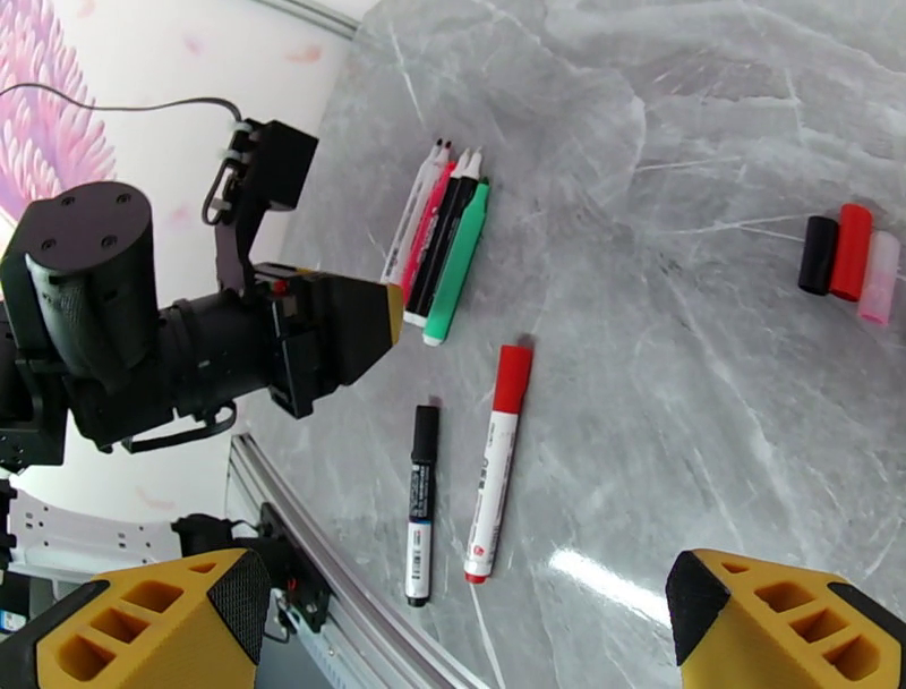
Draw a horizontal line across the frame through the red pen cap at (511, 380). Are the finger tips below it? yes
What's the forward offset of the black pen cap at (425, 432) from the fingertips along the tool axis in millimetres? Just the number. 205
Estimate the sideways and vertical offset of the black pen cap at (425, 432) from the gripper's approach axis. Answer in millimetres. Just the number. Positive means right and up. (-30, -115)
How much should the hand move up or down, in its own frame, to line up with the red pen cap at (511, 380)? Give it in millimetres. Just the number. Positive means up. -56
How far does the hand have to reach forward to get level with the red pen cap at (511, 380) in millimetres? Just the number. 174
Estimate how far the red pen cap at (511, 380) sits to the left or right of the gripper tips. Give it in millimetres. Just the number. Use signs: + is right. 23
